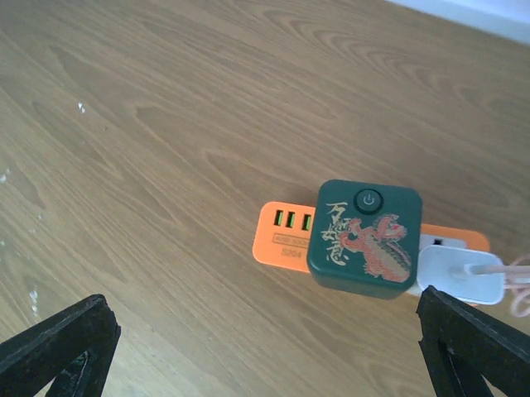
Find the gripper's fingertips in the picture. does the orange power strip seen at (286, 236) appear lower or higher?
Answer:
Higher.
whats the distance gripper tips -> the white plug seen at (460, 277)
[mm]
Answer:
Around 128 mm.
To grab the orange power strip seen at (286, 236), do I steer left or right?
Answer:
Right.
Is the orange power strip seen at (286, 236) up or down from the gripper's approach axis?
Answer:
Down.
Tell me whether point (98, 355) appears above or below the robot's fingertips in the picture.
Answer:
Below.
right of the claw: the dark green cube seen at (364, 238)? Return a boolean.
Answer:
True
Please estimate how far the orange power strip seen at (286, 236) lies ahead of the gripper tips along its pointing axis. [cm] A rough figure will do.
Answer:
Around 13 cm.
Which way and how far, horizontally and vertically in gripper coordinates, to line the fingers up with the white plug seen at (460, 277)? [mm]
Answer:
Right by 103 mm, then down by 41 mm.
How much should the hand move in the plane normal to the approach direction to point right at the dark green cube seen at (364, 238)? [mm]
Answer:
Right by 51 mm, then down by 22 mm.
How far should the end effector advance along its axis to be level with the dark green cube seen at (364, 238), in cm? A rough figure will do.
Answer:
Around 7 cm.
